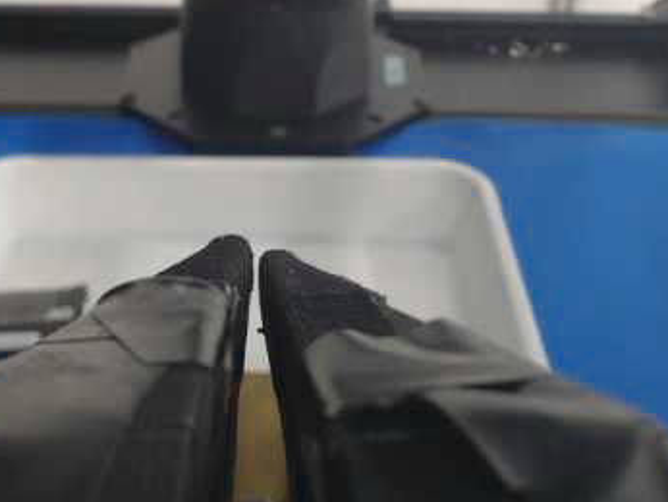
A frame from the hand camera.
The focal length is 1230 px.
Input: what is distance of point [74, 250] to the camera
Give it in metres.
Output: Point [74, 250] sits 0.639 metres from the camera.
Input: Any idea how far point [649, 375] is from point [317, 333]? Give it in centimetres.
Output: The distance of point [649, 375] from point [317, 333] is about 51.6 centimetres.
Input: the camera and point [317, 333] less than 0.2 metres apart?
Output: Yes
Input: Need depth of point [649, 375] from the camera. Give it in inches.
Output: From the viewpoint of this photo, point [649, 375] is 23.0 inches away.
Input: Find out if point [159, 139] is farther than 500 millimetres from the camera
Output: Yes
